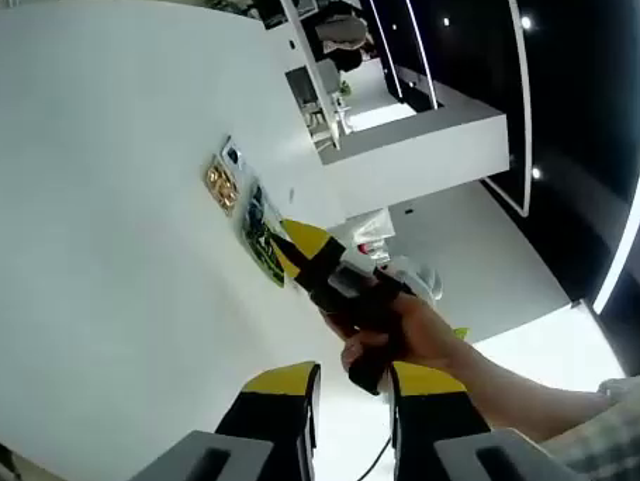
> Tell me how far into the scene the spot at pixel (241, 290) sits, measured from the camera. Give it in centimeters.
33.1 cm
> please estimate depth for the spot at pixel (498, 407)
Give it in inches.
7.9 in
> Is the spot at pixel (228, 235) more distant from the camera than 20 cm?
Yep
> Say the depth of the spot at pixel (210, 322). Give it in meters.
0.257 m
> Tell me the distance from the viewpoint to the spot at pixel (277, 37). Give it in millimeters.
1847 mm
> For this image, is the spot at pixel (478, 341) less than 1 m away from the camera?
Nope
